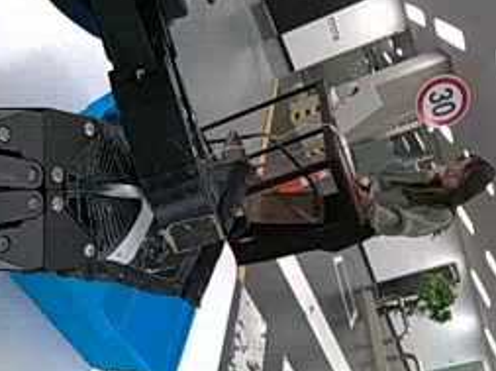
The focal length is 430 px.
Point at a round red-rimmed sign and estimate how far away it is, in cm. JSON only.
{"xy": [444, 101], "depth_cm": 352.6}
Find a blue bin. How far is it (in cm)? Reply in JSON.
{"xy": [142, 338], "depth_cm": 44.0}
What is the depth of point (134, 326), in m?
0.45
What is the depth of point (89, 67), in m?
0.57
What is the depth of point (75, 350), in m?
0.39
